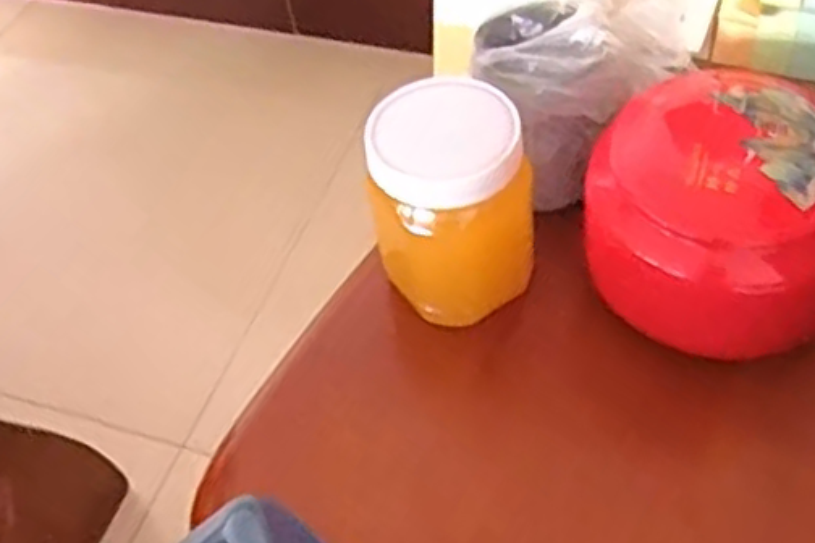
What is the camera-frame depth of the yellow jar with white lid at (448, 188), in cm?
46.4
